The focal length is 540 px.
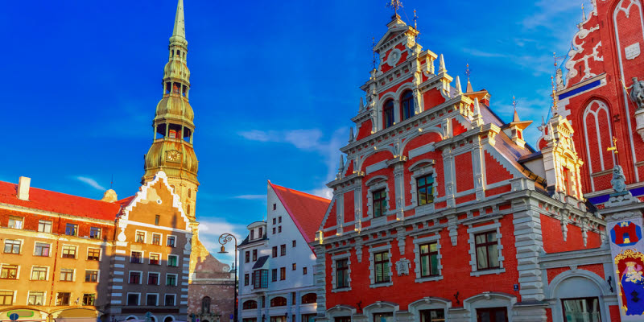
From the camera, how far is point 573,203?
1053 inches

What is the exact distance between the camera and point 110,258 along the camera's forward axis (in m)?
46.7

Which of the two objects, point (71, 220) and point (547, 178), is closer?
point (547, 178)

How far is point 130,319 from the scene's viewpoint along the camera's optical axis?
140 ft

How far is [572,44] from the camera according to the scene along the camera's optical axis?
33.3m

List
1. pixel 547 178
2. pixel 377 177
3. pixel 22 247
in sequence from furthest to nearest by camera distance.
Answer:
pixel 22 247
pixel 377 177
pixel 547 178

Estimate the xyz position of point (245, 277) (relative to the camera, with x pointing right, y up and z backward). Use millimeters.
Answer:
(-7311, -11063, -51000)

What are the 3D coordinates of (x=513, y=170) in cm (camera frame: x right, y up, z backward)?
(885, -43, -2481)

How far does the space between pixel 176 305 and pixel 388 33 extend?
105 feet

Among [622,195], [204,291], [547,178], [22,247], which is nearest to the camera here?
[622,195]

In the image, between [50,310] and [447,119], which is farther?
[50,310]

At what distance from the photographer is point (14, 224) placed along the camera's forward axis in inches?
1657

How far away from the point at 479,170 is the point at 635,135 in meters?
9.67

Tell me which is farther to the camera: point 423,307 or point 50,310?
point 50,310

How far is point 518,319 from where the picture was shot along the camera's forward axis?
22672 millimetres

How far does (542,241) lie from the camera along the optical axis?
23578 millimetres

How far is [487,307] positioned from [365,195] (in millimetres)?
10818

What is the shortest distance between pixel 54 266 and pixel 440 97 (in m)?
33.4

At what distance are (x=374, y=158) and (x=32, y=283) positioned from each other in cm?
2890

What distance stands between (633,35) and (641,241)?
17.8m

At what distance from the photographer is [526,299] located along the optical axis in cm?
2264

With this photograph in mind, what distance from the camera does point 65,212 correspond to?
4575 cm

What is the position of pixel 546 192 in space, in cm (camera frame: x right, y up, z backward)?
(1069, -152, -2556)
